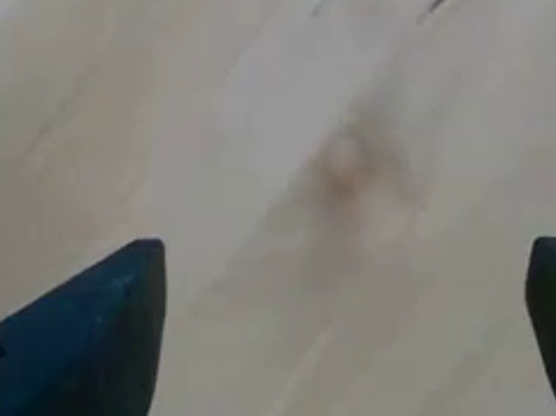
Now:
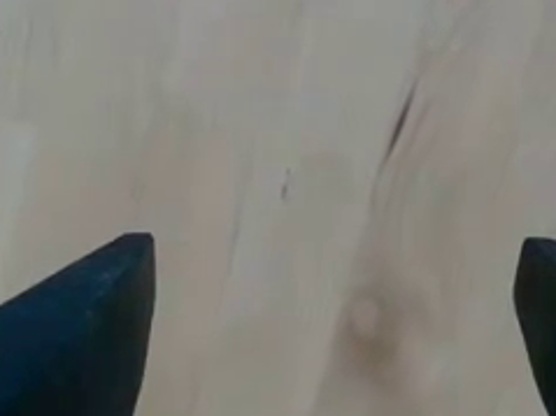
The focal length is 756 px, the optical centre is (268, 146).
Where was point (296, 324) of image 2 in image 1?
[275, 138]
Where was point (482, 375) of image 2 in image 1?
[431, 252]
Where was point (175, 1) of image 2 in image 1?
out of view
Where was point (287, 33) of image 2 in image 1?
out of view
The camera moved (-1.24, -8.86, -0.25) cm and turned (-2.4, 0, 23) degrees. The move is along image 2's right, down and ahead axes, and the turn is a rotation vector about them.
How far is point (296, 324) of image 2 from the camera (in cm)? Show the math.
Same point in image 1: (275, 138)
Lens distortion: small
Corrected for the turn = (275, 138) rotated by (2.4, 0, -23) degrees = (265, 105)
Parallax in y = 105 - 324 = -219 px
Pixels from centre = 105 - 146 = -41 px
Depth = (focal length × move down - pixels from centre × move ahead) / parallax = (756 × (-8.86) - (-41) × (-0.25)) / (-219) = (-6698.16 - 10.25) / (-219) = -6708.41 / (-219) = 30.6 cm
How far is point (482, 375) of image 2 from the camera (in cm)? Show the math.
Same point in image 1: (431, 252)
Lens distortion: small
Corrected for the turn = (431, 252) rotated by (2.4, 0, -23) degrees = (453, 149)
Parallax in y = 149 - 375 = -226 px
Pixels from centre = 149 - 146 = 3 px
Depth = (focal length × move down - pixels from centre × move ahead) / parallax = (756 × (-8.86) - 3 × (-0.25)) / (-226) = (-6698.16 - (-0.75)) / (-226) = -6697.41 / (-226) = 29.6 cm
